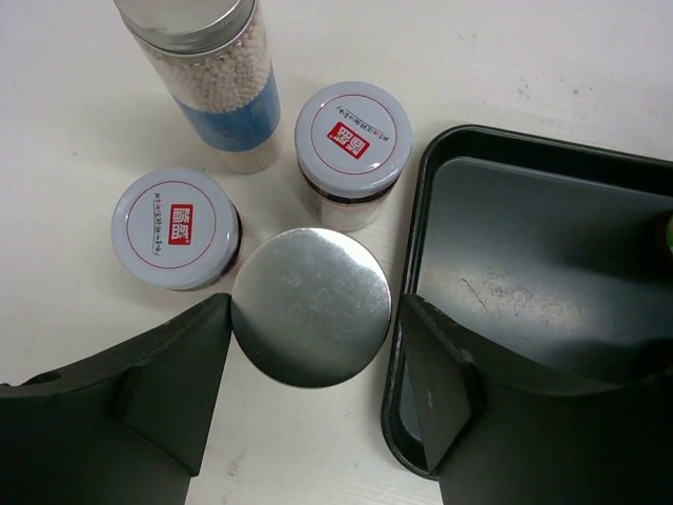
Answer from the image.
Given the surface at x=360, y=239 and the tall bead jar, return the one closer to the camera. Use a full sentence. Write "None" for anything that's not in the picture. The nearer to the camera, of the surface at x=360, y=239 and the tall bead jar, is the tall bead jar.
At what distance from the camera does the surface at x=207, y=37 appear? Use a full sentence. Relative to the camera, the surface at x=207, y=37 sits at a depth of 16.5 centimetres.
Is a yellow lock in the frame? No.
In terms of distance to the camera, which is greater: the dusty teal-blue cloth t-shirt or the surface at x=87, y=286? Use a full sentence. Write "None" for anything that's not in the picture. None
